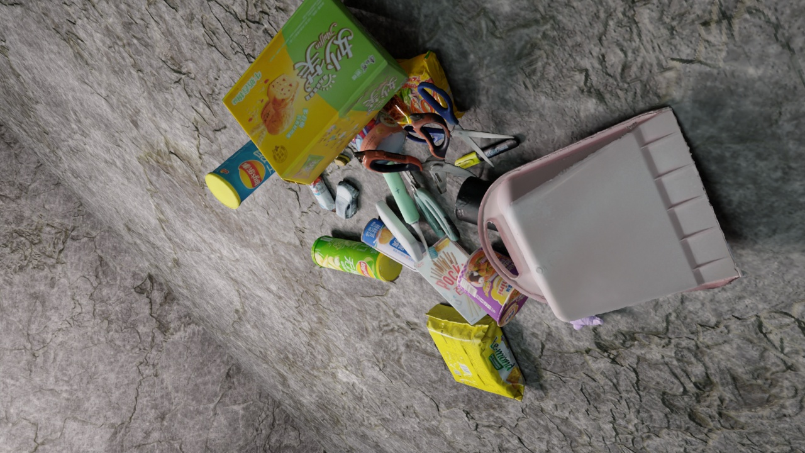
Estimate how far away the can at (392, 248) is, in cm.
109.1
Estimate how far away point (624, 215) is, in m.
0.65
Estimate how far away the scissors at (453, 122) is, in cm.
77.7
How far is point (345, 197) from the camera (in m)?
1.10
